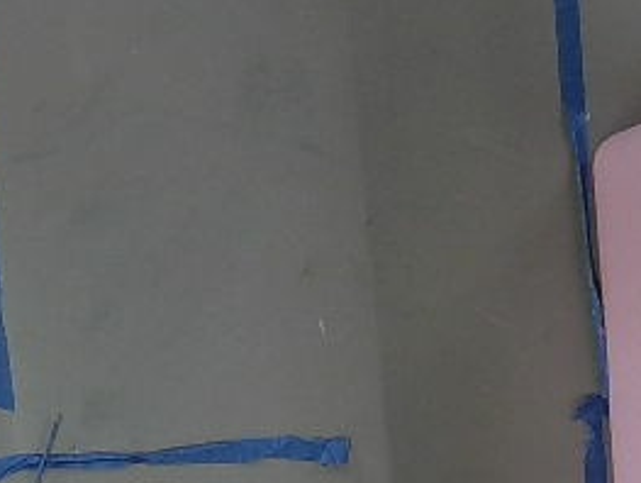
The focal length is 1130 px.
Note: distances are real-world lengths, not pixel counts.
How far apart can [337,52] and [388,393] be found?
5.39 inches

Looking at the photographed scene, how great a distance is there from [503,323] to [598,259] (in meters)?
0.046

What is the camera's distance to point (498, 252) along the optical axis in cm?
46.3

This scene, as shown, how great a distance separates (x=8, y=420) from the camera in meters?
0.428

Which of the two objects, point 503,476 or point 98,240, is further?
point 503,476

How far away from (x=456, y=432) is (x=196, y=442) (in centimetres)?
10.7

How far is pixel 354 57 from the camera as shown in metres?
0.452

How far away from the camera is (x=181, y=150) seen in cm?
44.0

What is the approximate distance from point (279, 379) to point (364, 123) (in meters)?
0.107

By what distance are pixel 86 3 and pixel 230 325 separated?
5.33 inches

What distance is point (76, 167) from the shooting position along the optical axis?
1.419 feet

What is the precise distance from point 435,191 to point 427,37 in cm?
6.0

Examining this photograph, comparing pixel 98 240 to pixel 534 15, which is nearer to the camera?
pixel 98 240

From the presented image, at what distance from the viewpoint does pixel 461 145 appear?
46.0 cm

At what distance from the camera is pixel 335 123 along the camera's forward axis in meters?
0.451

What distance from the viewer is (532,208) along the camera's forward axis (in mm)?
466

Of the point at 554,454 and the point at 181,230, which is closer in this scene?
the point at 181,230

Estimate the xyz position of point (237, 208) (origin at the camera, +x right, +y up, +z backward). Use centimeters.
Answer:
(-3.3, 1.3, -44.4)

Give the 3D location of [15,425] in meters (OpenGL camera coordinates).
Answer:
(-0.119, -0.072, -0.429)

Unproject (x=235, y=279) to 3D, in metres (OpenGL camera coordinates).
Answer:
(-0.034, -0.015, -0.444)

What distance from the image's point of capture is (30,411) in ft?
1.411
